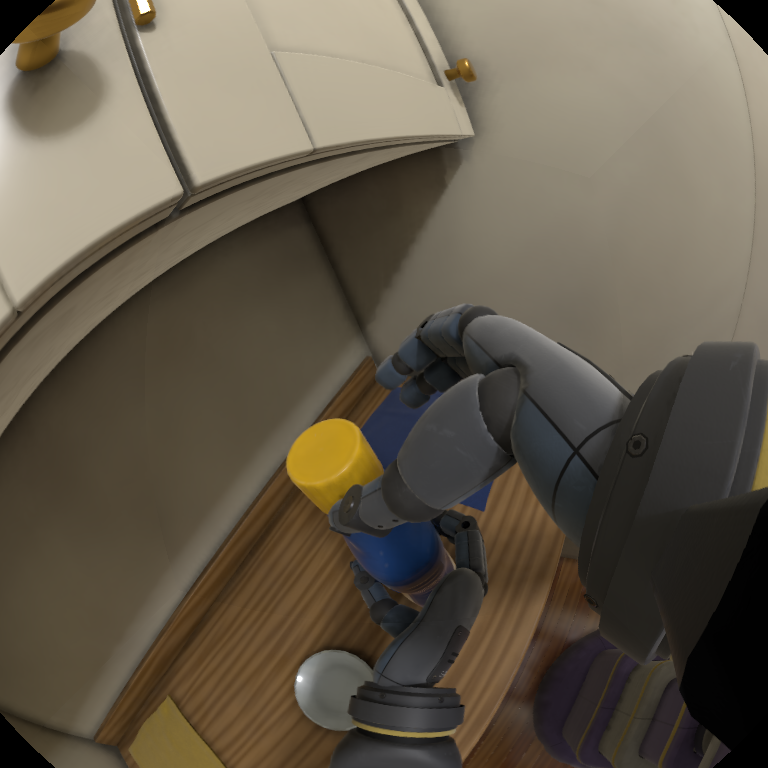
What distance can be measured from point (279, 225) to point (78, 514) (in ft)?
1.690

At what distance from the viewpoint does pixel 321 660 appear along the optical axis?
253mm

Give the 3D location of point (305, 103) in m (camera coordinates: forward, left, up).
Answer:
(0.088, 0.033, 0.120)

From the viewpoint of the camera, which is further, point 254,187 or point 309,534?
point 309,534

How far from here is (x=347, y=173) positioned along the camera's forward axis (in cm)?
30.3

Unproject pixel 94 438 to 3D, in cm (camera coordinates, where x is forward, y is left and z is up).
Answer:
(24.0, 34.1, -6.4)

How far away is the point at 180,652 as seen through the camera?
0.918 feet

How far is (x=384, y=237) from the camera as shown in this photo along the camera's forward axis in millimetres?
448

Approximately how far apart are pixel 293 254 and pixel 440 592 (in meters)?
0.503

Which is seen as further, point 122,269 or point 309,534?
point 309,534

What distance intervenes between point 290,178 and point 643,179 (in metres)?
0.376

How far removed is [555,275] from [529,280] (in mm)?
40

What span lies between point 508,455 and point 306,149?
131 mm

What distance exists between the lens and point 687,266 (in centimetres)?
22.8

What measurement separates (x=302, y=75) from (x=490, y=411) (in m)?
0.156

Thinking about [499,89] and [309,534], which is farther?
[309,534]

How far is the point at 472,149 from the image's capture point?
0.950 ft

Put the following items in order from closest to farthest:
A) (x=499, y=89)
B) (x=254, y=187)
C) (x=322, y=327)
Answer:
1. (x=254, y=187)
2. (x=499, y=89)
3. (x=322, y=327)

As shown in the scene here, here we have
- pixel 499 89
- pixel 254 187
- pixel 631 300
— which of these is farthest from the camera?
pixel 631 300

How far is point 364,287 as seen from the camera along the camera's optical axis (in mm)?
544

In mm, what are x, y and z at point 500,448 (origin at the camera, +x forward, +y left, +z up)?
(69, -28, -16)

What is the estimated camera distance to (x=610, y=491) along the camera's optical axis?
0.119ft

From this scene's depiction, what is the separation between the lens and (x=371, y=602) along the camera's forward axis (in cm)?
18.2
